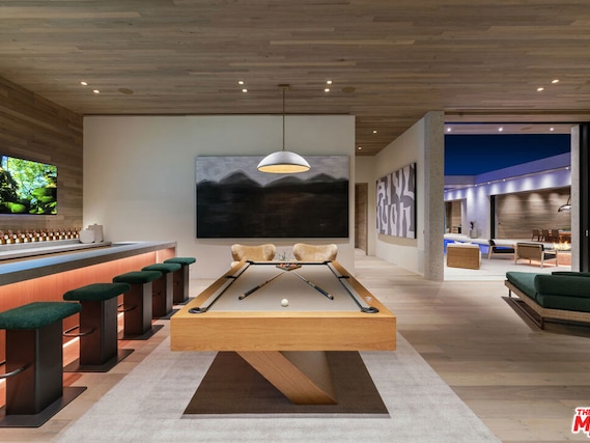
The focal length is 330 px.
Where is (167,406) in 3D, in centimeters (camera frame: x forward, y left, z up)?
(217, 85, -122)

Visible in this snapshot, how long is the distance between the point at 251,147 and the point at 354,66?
260 cm

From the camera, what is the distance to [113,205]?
20.6ft

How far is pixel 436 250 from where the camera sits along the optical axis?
20.8 feet

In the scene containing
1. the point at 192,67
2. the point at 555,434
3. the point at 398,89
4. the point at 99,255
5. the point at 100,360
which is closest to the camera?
the point at 555,434

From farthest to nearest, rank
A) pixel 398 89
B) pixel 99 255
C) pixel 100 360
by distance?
pixel 398 89 → pixel 99 255 → pixel 100 360

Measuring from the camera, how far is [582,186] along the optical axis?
22.1 feet

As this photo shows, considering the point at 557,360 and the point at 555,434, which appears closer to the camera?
the point at 555,434

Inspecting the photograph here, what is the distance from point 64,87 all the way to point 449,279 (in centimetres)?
755

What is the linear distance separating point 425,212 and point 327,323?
541cm

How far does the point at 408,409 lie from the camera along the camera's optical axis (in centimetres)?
214

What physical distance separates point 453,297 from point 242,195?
4029 mm

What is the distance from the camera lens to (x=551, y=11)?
3246 millimetres

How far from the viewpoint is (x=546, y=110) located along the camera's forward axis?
616 cm

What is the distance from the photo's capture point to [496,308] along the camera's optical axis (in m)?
4.57

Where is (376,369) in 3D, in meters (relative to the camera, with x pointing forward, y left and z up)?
(2.69, -0.67, -1.21)

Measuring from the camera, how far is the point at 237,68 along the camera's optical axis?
441 cm

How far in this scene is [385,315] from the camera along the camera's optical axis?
5.55ft

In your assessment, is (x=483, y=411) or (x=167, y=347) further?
(x=167, y=347)

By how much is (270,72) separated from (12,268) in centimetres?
363

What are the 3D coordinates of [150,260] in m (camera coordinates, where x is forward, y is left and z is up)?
(5.08, 2.24, -0.61)

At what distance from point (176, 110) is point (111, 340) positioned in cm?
447

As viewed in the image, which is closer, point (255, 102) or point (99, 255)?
point (99, 255)
